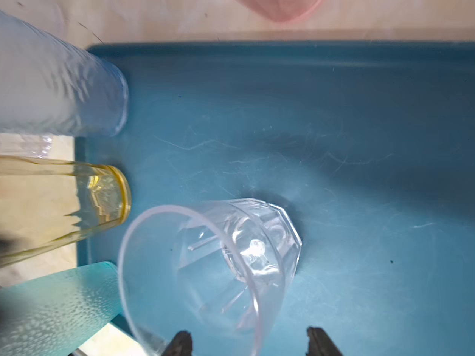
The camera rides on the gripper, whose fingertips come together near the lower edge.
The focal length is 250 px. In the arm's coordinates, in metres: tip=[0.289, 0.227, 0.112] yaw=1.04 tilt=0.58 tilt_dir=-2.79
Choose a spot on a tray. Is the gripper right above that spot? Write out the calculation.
Tray: pixel (427, 154)
Where the gripper would land: (310, 269)
Offset right in the picture ≈ 0.064 m
Offset up in the picture ≈ 0.075 m
Picture right, in the arm's axes = (cos(yaw), sin(yaw)) = (cos(1.04), sin(1.04)) = (0.506, 0.862)
Picture up, in the arm's axes = (-sin(yaw), cos(yaw)) = (-0.862, 0.506)
Move = offset right × picture right + offset up × picture up = 0.064 × (0.506, 0.862) + 0.075 × (-0.862, 0.506) = (-0.032, 0.093) m
New position = tip + move = (0.289, 0.227) + (-0.032, 0.093) = (0.257, 0.320) m
Length of the move = √((-0.032)² + 0.093²) = 0.098 m
Lined up (within 0.02 m)? 0.098 ≥ 0.02, so no
